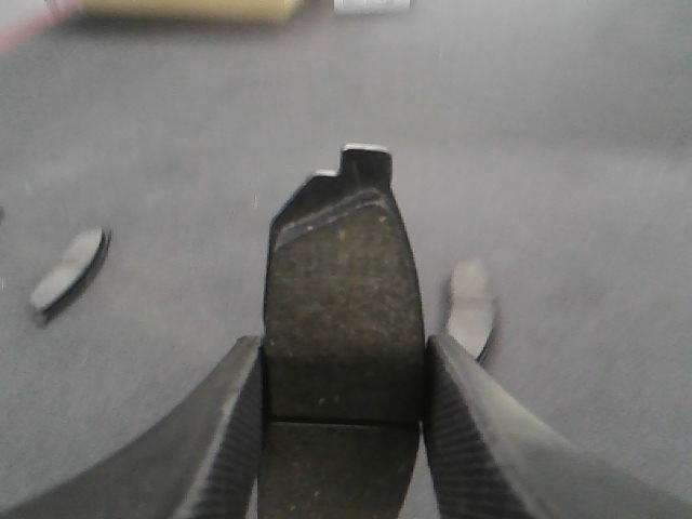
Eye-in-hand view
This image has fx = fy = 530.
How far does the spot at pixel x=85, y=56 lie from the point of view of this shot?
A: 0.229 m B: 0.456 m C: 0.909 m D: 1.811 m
C
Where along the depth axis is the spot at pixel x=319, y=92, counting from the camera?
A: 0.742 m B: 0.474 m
A
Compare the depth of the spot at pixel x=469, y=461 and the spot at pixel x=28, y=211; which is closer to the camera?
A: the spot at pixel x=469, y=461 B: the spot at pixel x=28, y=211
A
